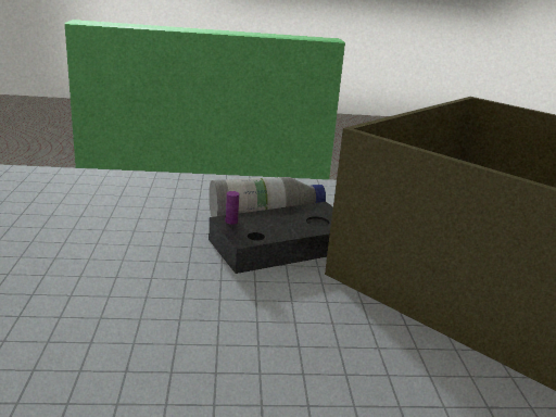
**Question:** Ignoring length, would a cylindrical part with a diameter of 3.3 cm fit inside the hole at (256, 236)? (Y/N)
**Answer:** N

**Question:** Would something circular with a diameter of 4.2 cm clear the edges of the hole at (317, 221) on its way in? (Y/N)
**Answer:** N

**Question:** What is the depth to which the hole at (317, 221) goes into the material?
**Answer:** 0.3 cm

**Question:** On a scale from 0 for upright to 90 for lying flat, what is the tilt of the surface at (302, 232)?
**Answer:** 88°

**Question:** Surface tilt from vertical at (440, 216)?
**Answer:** 0°

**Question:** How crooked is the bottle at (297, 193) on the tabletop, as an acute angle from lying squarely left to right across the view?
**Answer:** 18°

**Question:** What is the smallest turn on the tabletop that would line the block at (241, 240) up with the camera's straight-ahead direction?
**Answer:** 62°

